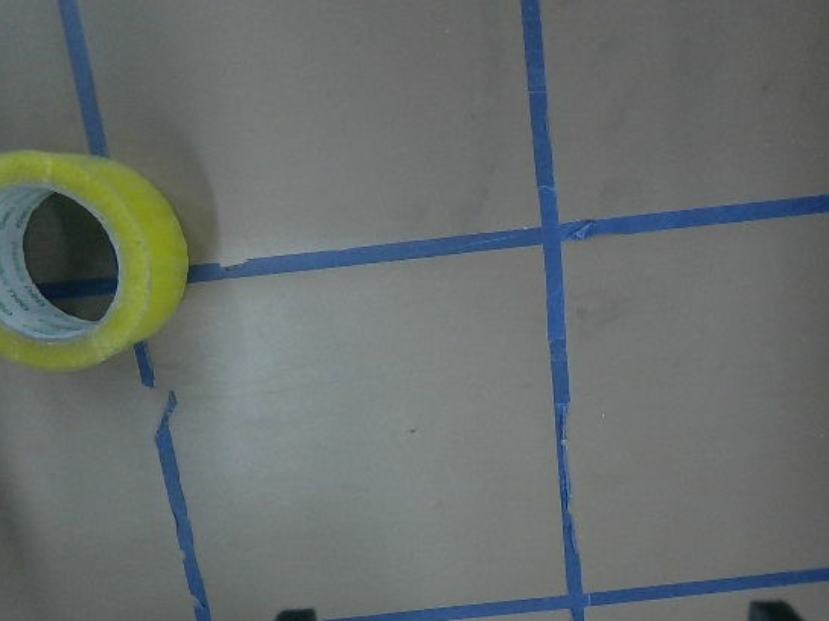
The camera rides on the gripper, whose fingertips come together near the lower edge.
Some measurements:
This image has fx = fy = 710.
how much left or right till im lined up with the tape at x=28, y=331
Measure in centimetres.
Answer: 25.0 centimeters to the left
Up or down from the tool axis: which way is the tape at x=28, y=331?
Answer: up
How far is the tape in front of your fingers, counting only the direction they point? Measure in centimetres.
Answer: 21.9 centimeters
